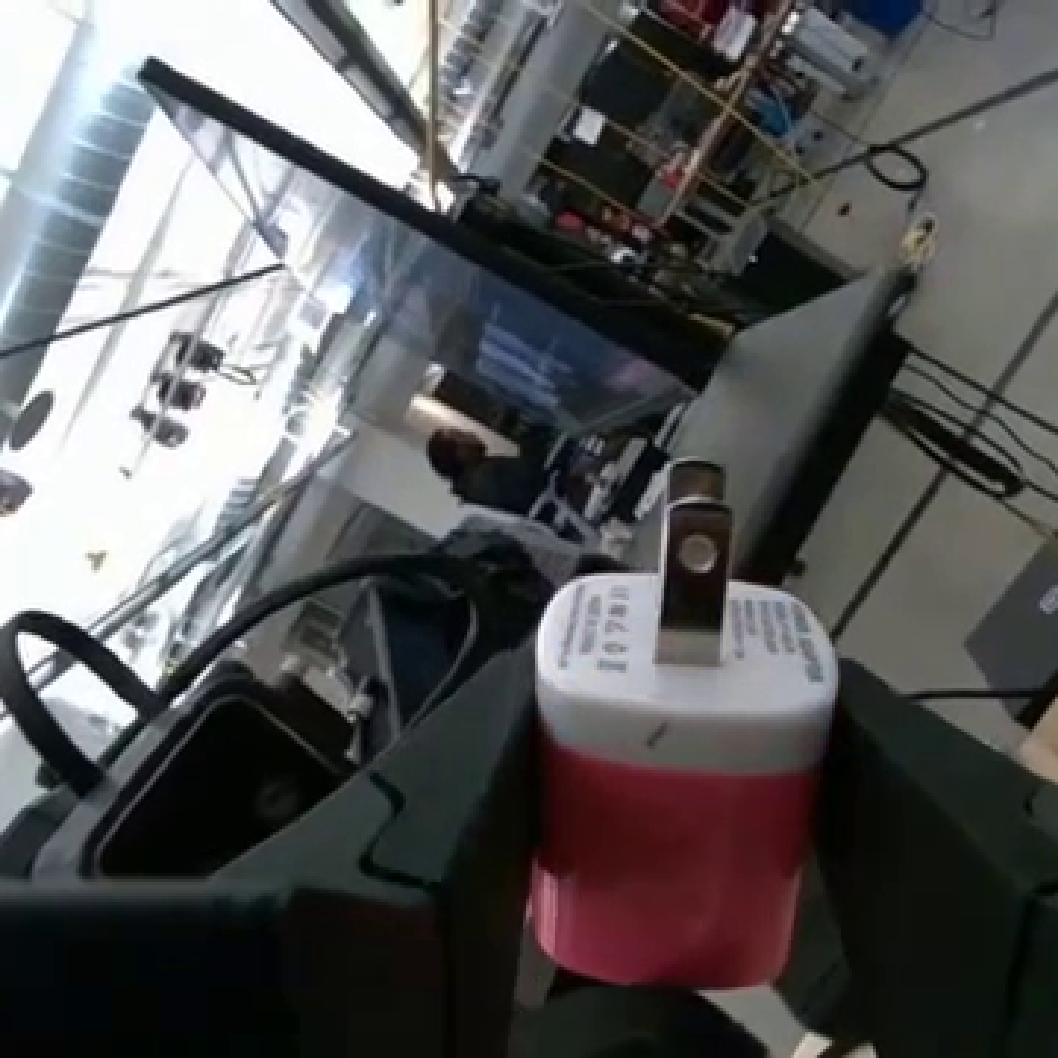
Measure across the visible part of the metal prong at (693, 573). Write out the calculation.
Actual size ≈ 1.5 cm
Edge pixels: (685, 662), (700, 498)
Size in the image = sqrt((700 - 685)^2 + (662 - 498)^2) = 165 px
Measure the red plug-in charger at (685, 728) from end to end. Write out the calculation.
Actual size ≈ 5.3 cm
Edge pixels: (679, 986), (692, 466)
Size in the image = sqrt((692 - 679)^2 + (986 - 466)^2) = 520 px
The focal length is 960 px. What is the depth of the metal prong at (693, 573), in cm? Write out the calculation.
Depth = focal length * actual size / size in the image = 960 * 1.5 / 165 = 8.7 cm
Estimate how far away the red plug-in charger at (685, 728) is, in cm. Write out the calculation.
Depth = focal length * actual size / size in the image = 960 * 5.3 / 520 = 9.8 cm
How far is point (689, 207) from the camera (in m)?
4.790
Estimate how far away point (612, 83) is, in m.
4.766
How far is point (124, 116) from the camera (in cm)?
323.4
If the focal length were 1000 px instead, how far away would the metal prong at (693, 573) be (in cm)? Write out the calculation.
Depth = focal length * actual size / size in the image = 1000 * 1.5 / 165 = 9.1 cm
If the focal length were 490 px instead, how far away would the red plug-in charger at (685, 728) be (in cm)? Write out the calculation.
Depth = focal length * actual size / size in the image = 490 * 5.3 / 520 = 5.0 cm
